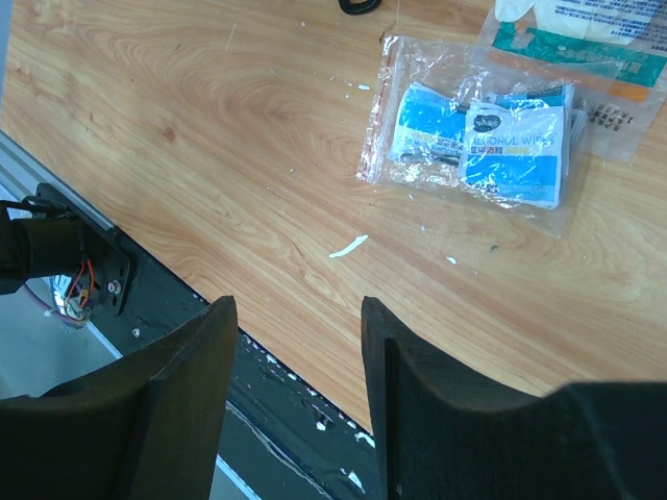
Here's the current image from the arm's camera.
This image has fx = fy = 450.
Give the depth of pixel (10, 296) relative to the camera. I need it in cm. 59.8 cm.
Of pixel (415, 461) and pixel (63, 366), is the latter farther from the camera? Yes.
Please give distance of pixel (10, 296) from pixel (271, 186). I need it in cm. 48.7 cm.
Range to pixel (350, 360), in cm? 31.8 cm.
